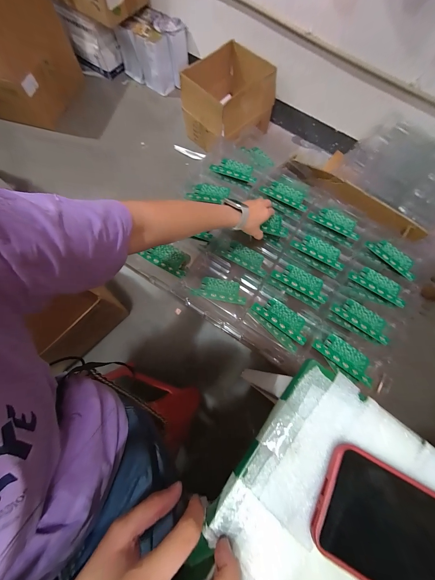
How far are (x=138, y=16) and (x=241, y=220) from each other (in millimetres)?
1626

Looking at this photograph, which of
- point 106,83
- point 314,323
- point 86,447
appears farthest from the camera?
point 106,83

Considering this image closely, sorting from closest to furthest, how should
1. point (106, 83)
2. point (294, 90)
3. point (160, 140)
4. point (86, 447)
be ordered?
1. point (86, 447)
2. point (294, 90)
3. point (160, 140)
4. point (106, 83)

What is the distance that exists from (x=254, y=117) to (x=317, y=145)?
0.396m

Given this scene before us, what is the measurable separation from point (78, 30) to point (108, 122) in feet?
1.471

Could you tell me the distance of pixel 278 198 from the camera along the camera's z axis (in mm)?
629

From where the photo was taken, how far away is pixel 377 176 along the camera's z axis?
906mm

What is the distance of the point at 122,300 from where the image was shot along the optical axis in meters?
1.052

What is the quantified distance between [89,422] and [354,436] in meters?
0.339

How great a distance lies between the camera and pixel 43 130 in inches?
53.85

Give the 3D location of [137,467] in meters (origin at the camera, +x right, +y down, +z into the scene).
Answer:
(-0.123, 0.272, 0.355)

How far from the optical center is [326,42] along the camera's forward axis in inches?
37.97

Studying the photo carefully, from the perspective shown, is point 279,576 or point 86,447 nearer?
point 279,576

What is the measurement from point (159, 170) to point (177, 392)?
1209 millimetres

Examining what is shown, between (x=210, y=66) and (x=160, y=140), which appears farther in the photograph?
(x=160, y=140)

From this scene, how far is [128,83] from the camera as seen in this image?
148.9 centimetres

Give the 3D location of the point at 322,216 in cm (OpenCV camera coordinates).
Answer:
(28.4, -19.7, 62.1)

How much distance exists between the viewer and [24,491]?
19.7 cm

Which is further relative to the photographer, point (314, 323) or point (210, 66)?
point (210, 66)

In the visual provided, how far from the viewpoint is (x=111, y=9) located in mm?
1176

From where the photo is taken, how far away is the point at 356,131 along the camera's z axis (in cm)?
114.3

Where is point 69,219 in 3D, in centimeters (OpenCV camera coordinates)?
(-14.7, -7.1, 23.3)

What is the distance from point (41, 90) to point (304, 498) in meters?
1.860
